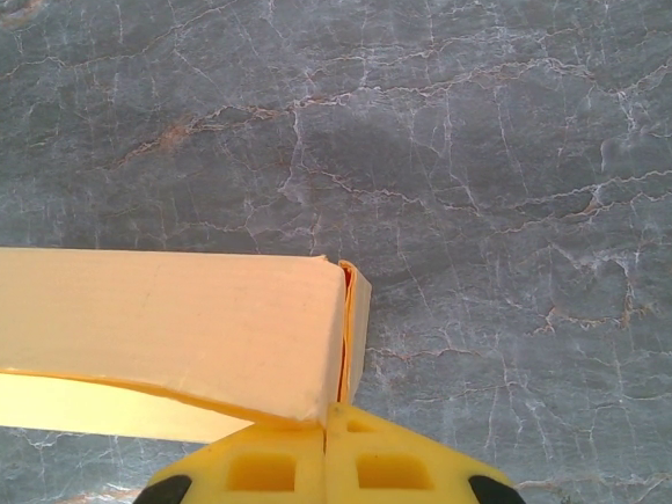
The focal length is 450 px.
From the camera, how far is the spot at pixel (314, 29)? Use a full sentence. The range from the camera to the spot at pixel (314, 29) is 8.7 in.
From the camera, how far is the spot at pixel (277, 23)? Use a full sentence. The range from the camera to the spot at pixel (277, 23) is 8.7 in.
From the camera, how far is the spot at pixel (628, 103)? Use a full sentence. The range from the camera to the spot at pixel (628, 103) is 7.9 in.
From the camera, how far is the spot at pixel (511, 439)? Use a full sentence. The range from the camera to the spot at pixel (511, 439) is 7.5 in.
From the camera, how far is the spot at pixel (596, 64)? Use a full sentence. The range from the camera to the spot at pixel (596, 64) is 8.0 in.
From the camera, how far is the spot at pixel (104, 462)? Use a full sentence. The range from the camera to the spot at pixel (104, 462) is 8.1 in.
